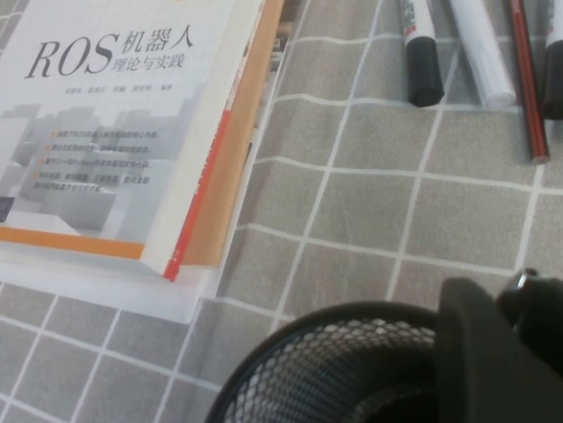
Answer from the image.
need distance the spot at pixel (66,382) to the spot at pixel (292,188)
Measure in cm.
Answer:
15.2 centimeters.
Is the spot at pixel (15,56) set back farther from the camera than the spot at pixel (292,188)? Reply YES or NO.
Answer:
YES.
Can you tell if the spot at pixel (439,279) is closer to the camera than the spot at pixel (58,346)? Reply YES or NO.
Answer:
YES.
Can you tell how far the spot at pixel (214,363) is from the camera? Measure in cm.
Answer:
26.4 centimeters.
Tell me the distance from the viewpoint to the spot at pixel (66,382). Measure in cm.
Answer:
29.7 centimeters.
